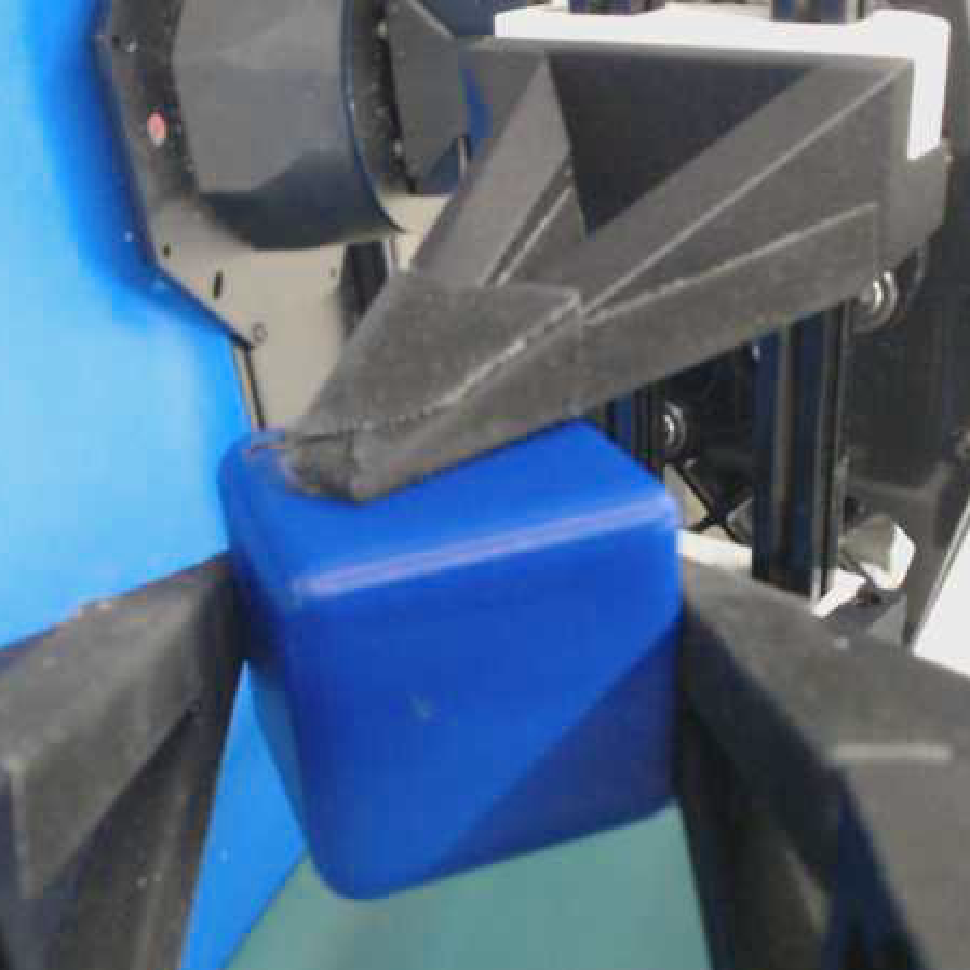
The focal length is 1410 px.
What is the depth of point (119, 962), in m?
0.12
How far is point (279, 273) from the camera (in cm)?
58.5
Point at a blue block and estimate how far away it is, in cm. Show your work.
Location: (461, 636)
Edge pixels: (446, 474), (503, 857)
Size in the image = √((503 − 446)² + (857 − 474)²) = 387 px
Physical size ≈ 4.1 cm
Distance from the camera = focal length × physical size / size in the image = 1410 × 4.1 / 387 = 14.9 cm
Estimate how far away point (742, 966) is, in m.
0.12
